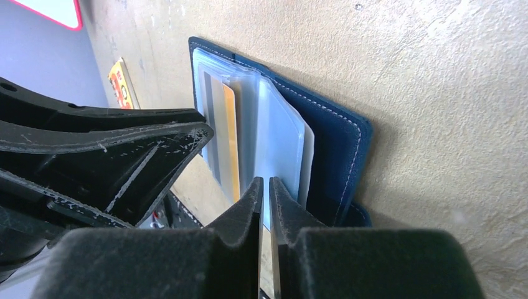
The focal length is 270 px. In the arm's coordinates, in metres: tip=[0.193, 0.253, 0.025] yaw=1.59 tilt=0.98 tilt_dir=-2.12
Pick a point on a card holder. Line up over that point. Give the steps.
Card holder: at (342, 129)
Spot straight below the gripper: (290, 171)
Gap right in the image ≈ 0.037 m
Gap up in the image ≈ 0.038 m
Image right, in the arm's axes = (cos(yaw), sin(yaw)) = (cos(1.59), sin(1.59)) = (-0.019, 1.000)
Image up, in the arm's axes = (-sin(yaw), cos(yaw)) = (-1.000, -0.019)
Move = gap right · image right + gap up · image up = 0.037 · (-0.019, 1.000) + 0.038 · (-1.000, -0.019) = (-0.039, 0.036) m
Target = tip + move = (0.193, 0.253) + (-0.039, 0.036) = (0.154, 0.289) m
Length of the move = √((-0.039)² + 0.036²) = 0.053 m
Already lined up (within 0.02 m)? 0.053 ≥ 0.02, so no
